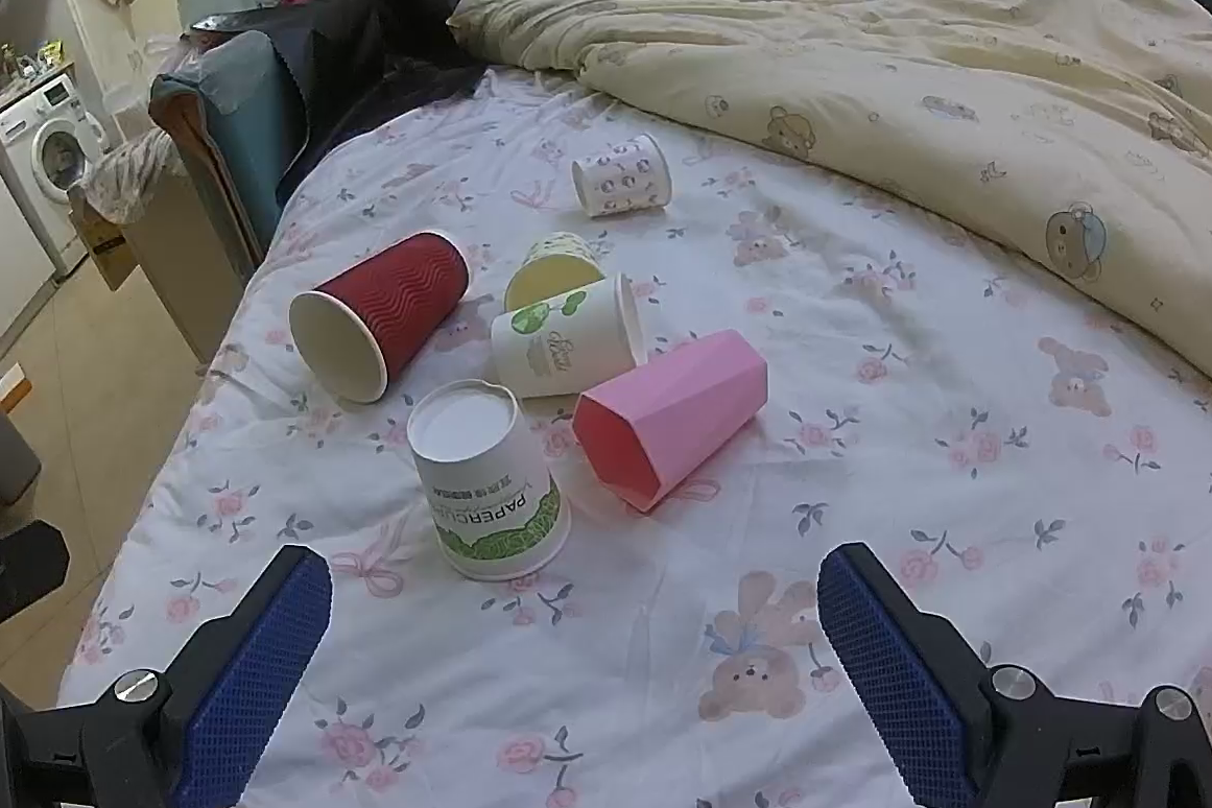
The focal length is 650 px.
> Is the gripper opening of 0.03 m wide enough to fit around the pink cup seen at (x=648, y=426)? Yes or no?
No
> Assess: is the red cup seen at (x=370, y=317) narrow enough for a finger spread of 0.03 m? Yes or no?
No
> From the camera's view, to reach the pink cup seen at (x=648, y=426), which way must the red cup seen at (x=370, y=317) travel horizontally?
right
